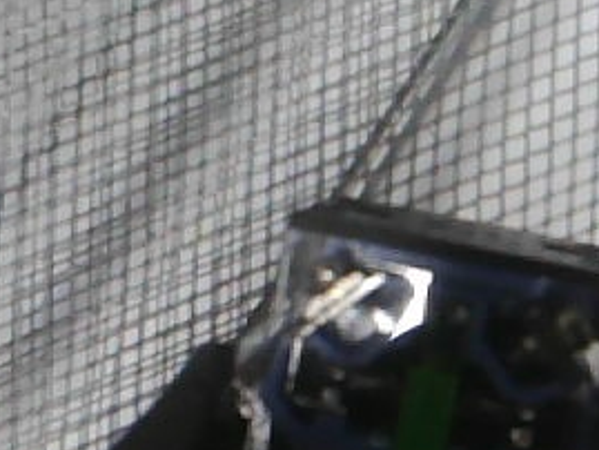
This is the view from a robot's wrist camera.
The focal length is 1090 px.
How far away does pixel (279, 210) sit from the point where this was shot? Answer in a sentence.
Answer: The camera is separated from pixel (279, 210) by 24.1 cm.
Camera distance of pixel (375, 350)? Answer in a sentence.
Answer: The range from the camera to pixel (375, 350) is 10.8 cm.
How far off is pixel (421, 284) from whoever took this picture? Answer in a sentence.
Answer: The distance between the camera and pixel (421, 284) comes out to 10.7 cm.
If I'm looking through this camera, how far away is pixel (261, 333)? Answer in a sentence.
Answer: The distance between the lens and pixel (261, 333) is 11.4 cm.
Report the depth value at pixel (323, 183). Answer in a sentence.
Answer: From where the picture was taken, pixel (323, 183) is about 24.0 cm away.
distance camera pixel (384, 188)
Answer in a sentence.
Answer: Pixel (384, 188) appears at a camera distance of 24.0 cm.
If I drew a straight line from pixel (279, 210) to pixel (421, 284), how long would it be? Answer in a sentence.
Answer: The segment joining pixel (279, 210) and pixel (421, 284) has a length of 13.5 cm.
